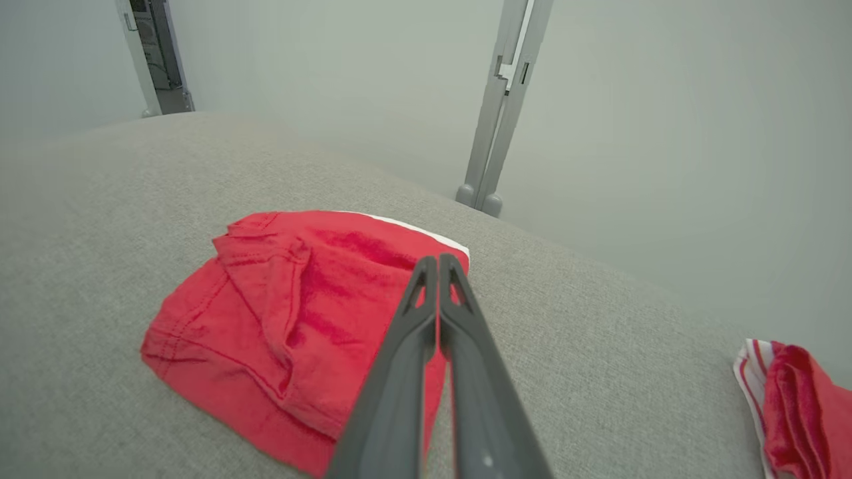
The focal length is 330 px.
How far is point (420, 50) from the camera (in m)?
0.652
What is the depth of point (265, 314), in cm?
17.2
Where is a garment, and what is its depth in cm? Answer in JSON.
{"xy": [264, 336], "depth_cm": 17.8}
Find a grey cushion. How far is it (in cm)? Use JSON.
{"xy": [122, 197], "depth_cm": 31.8}
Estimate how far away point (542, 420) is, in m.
0.199
